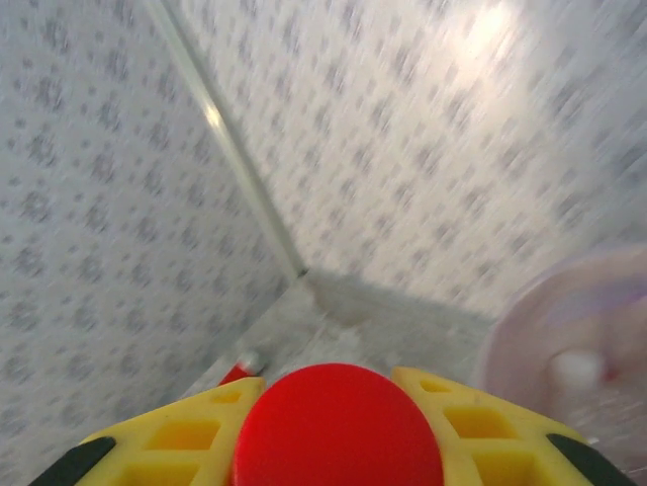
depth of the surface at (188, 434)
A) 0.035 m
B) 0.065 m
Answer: B)
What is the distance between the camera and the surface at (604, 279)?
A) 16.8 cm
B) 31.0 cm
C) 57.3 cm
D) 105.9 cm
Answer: B)
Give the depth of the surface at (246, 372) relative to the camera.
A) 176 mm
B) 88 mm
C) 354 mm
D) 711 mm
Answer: D)
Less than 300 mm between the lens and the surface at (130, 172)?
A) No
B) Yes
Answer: A)
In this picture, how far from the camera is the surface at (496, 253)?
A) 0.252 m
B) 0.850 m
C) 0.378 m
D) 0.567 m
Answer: D)
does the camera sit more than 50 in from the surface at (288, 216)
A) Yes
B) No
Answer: B)
